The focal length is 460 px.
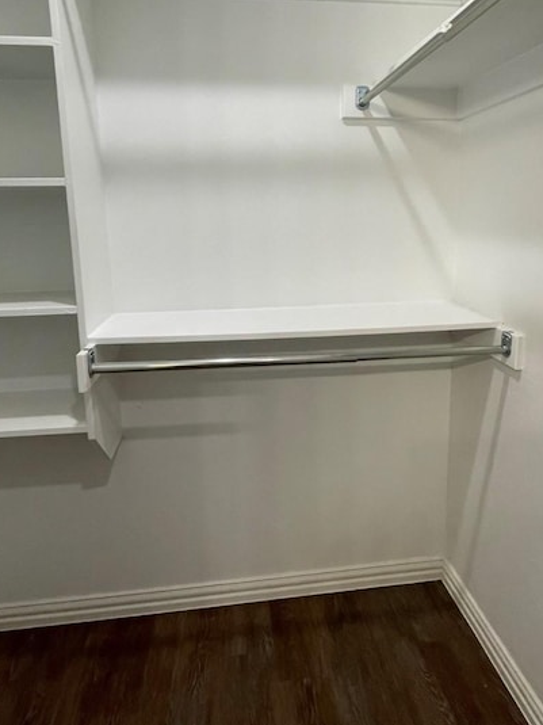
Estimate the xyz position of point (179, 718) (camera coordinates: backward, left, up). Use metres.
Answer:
(-1.60, 0.28, -1.06)

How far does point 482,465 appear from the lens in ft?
5.48

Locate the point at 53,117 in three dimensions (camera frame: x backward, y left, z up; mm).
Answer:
(-1363, 685, 779)

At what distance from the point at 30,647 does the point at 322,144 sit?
208 cm

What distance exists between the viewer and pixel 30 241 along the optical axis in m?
1.46

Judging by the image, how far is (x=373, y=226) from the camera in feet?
5.29

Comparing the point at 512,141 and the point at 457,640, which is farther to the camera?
the point at 457,640

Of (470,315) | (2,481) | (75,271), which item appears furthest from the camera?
(2,481)

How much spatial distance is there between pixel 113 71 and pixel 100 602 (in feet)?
6.33

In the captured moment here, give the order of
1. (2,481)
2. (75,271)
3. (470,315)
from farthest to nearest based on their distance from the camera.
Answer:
1. (2,481)
2. (470,315)
3. (75,271)

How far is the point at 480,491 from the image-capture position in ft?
5.61

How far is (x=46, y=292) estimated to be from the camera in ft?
4.90

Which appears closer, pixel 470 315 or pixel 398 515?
pixel 470 315

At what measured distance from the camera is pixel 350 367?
1.77 metres

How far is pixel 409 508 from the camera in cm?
199

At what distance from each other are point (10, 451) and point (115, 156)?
1.10 m

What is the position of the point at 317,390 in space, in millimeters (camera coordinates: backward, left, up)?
(-1791, -180, -89)

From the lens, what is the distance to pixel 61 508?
1.83 meters

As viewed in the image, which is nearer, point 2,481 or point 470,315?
point 470,315

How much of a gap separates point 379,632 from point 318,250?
142 centimetres

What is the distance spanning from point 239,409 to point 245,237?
0.64 m

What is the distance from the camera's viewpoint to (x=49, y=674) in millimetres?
1768

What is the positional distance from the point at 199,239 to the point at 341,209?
518mm
